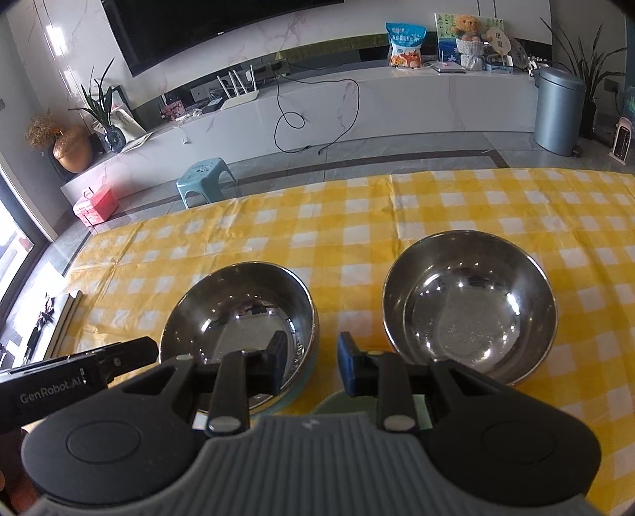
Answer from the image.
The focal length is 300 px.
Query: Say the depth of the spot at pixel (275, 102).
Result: ~122.8 cm
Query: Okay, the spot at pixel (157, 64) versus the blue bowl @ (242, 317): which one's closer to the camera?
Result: the blue bowl @ (242, 317)
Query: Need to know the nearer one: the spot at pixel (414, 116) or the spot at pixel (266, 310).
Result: the spot at pixel (266, 310)
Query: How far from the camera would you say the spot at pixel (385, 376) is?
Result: ~7.9 cm
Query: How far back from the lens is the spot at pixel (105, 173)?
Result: ~154.7 cm
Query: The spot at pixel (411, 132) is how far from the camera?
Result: ~127.8 cm
